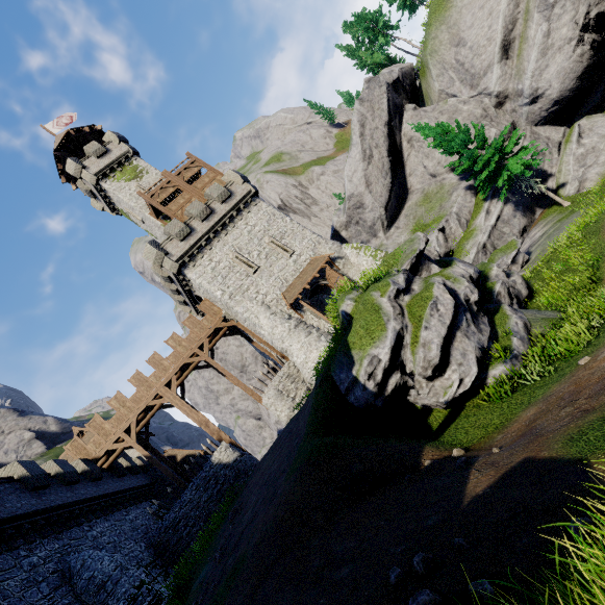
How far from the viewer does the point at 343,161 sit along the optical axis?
5511cm

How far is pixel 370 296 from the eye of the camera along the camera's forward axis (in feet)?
42.1

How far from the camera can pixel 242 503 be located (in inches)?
624

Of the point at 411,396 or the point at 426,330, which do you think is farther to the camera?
the point at 411,396

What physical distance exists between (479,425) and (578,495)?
226 inches

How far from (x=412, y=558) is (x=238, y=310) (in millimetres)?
22880

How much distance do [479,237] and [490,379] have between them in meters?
20.8

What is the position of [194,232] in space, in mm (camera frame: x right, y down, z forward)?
(-9198, -5922, 28307)

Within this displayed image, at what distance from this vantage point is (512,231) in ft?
90.6

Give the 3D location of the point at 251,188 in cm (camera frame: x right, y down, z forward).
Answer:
(-470, -1042, 3061)

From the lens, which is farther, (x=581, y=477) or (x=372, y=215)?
(x=372, y=215)

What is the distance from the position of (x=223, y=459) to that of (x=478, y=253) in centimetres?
2554

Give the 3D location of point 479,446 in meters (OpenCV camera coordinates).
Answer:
(4.59, 3.73, 8.62)

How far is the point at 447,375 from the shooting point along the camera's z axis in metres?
10.7

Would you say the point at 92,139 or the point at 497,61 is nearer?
the point at 497,61

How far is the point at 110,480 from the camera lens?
24914mm

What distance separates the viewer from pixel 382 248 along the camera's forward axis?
34.1m

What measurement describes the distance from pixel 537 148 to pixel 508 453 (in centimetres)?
3255

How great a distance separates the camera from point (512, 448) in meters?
6.77

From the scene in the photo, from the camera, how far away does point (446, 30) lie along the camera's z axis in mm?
32309

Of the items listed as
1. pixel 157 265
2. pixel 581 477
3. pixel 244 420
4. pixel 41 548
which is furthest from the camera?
pixel 244 420

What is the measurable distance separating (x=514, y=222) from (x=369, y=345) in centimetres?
2422

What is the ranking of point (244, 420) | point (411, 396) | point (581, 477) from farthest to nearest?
point (244, 420) > point (411, 396) > point (581, 477)
